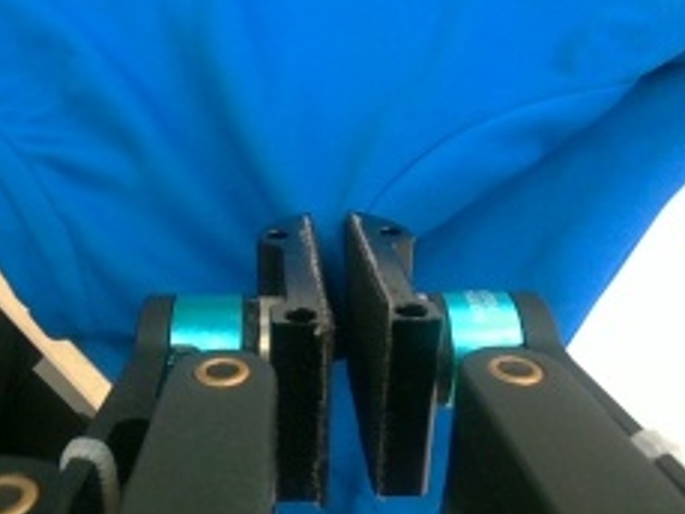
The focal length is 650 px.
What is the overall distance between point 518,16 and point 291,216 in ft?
0.280

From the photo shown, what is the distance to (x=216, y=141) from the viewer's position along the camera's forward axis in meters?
0.172

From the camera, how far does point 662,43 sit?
180 mm

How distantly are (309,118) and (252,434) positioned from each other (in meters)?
0.123

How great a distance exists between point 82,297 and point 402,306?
0.344ft

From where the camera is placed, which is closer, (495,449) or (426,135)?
(495,449)

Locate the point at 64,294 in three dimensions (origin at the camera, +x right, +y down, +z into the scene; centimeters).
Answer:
(-7.1, 1.0, 15.9)

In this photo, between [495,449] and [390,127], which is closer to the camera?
[495,449]

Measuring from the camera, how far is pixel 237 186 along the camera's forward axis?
169 millimetres

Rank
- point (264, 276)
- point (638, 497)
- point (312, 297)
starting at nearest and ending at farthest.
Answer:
point (638, 497), point (312, 297), point (264, 276)

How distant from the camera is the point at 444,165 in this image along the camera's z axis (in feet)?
0.542

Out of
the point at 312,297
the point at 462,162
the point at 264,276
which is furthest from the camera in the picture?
the point at 462,162

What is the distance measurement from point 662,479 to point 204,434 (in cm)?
4.0

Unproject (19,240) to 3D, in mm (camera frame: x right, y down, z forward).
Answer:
(-85, -4, 162)

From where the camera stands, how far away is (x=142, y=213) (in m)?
0.168

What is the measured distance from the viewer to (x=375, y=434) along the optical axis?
0.301 ft

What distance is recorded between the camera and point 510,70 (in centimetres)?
17.8

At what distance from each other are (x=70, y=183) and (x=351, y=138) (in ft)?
0.250

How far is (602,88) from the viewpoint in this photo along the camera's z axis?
0.577 feet

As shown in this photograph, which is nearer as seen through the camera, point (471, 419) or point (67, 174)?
point (471, 419)

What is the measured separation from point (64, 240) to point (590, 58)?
14.5 centimetres

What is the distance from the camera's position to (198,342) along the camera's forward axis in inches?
3.33

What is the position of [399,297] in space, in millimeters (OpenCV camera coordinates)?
(7, 5, 87)
